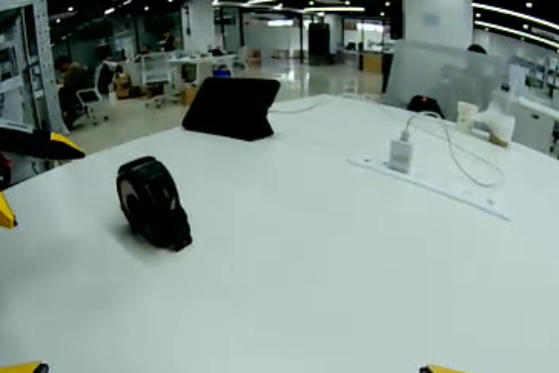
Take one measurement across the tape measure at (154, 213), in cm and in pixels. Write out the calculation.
Actual span ≈ 10.3 cm
Edge pixels: (134, 159), (167, 249)
Span in the image = √((167 − 134)² + (249 − 159)²) = 96 px
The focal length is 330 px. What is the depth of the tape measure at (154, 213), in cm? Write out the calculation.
Depth = focal length × actual span / span in the image = 330 × 10.3 / 96 = 35.4 cm
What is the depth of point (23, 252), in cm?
34.9
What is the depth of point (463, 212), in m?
0.372
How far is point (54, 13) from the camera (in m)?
4.650
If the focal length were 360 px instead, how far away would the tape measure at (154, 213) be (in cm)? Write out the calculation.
Depth = focal length × actual span / span in the image = 360 × 10.3 / 96 = 38.6 cm
